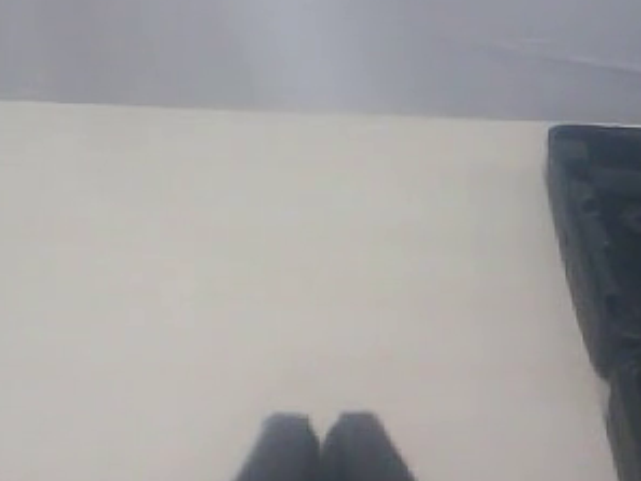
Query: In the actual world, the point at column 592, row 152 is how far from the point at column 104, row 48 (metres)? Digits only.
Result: 0.450
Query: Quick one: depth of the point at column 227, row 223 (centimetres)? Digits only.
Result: 55.8
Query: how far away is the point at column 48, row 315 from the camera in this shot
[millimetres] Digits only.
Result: 477
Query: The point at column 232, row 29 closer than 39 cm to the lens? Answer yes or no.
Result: No.
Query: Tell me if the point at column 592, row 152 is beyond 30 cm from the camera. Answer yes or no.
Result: Yes.
